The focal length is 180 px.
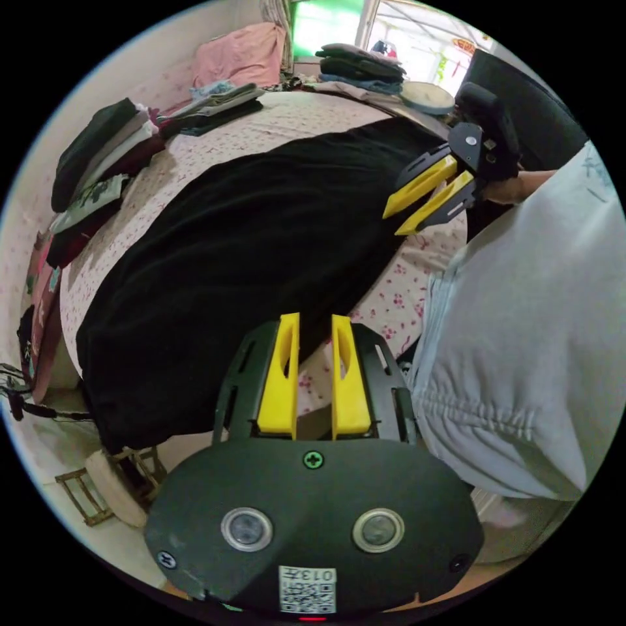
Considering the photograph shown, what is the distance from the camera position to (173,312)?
0.620 feet

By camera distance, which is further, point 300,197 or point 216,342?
point 300,197

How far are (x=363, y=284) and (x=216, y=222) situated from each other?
9.17 inches

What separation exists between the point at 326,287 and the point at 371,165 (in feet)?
0.958

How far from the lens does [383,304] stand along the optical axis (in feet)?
0.818

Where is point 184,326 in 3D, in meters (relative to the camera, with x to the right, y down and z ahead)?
(-0.162, 0.009, 0.191)

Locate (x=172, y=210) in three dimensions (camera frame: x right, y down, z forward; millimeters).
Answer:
(-246, -185, 224)

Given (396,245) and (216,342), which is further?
(396,245)

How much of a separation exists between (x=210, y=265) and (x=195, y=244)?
0.045 meters

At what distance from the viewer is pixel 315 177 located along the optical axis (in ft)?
0.864

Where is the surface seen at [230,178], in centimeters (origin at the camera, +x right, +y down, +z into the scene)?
(-15.3, -25.0, 25.1)

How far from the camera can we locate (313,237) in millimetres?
240

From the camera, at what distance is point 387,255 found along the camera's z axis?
0.840 ft

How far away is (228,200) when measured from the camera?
240mm

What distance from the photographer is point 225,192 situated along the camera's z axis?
0.798ft

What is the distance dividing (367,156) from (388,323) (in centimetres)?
35.5

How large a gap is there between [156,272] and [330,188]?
0.298 metres

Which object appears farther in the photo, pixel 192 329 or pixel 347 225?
pixel 347 225

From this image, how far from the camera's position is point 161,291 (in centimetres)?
19.3

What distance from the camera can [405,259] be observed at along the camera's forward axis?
270 mm

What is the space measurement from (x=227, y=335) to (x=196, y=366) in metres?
0.054
